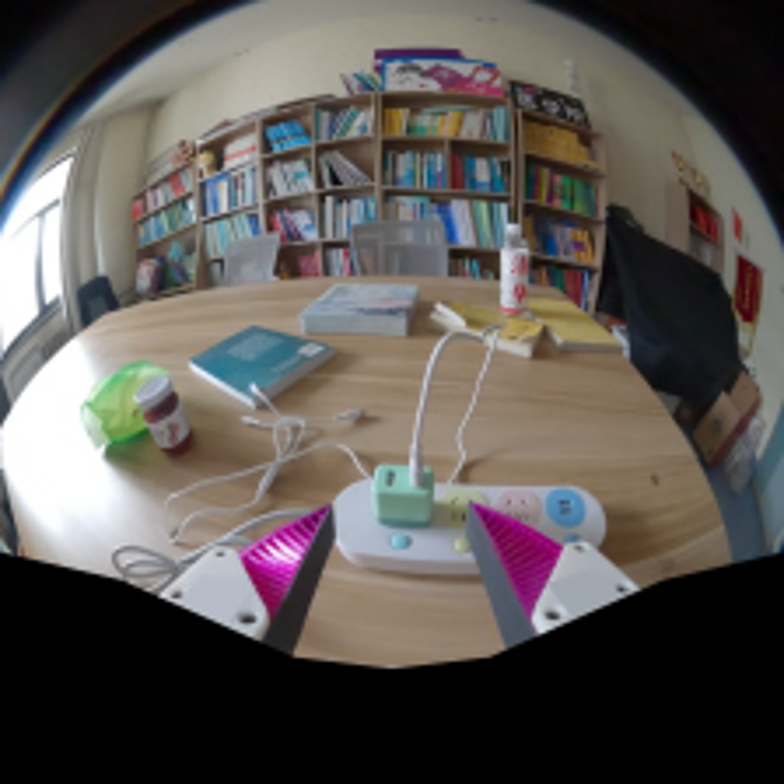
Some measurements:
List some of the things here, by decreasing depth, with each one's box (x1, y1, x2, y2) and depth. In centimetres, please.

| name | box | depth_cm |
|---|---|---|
| gray chair | [220, 231, 280, 287] | 175.1 |
| wooden bookshelf | [196, 116, 262, 290] | 145.2 |
| wooden bookshelf | [514, 108, 606, 312] | 131.1 |
| gray chair | [350, 217, 448, 276] | 130.1 |
| yellow book | [528, 298, 623, 354] | 56.5 |
| thick gray book | [301, 284, 420, 336] | 56.3 |
| white bottle | [500, 224, 528, 315] | 53.1 |
| yellow book | [430, 301, 542, 357] | 51.0 |
| teal book | [189, 326, 336, 406] | 46.2 |
| white power strip | [332, 480, 606, 574] | 21.1 |
| white power strip | [161, 546, 270, 640] | 7.0 |
| white power strip | [532, 542, 640, 634] | 6.9 |

